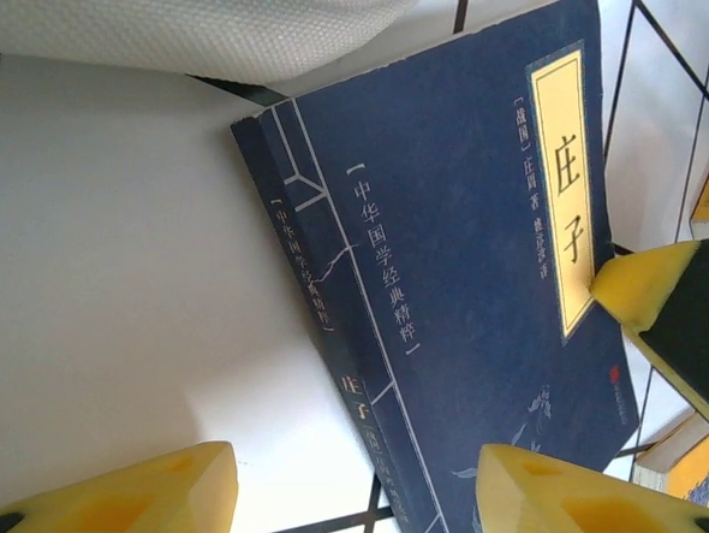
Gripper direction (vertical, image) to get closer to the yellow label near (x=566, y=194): up.
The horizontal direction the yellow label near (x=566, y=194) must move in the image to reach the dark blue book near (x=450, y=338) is left.
